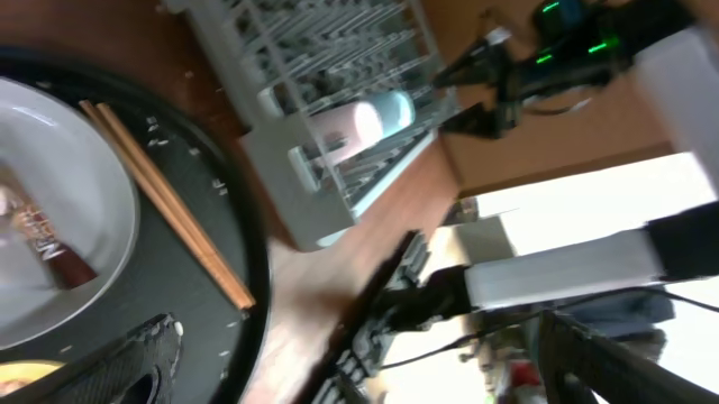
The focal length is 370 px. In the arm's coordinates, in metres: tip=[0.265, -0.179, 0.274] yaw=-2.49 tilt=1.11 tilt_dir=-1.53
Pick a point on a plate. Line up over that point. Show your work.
Plate: at (61, 158)
Where the gripper would land: (66, 335)
Gap right in the image ≈ -0.038 m
Gap up in the image ≈ 0.132 m
Image right, in the arm's axes = (cos(yaw), sin(yaw)) = (cos(-2.49), sin(-2.49)) = (-0.795, -0.606)
Image up, in the arm's axes = (-sin(yaw), cos(yaw)) = (0.606, -0.795)
Move = gap right × image right + gap up × image up = -0.038 × (-0.795, -0.606) + 0.132 × (0.606, -0.795) = (0.110, -0.082) m
New position = tip + move = (0.265, -0.179) + (0.110, -0.082) = (0.375, -0.261) m
Distance to move = √(0.110² + (-0.082)²) = 0.137 m
Already lined up (within 0.02 m)? 0.137 ≥ 0.02, so no
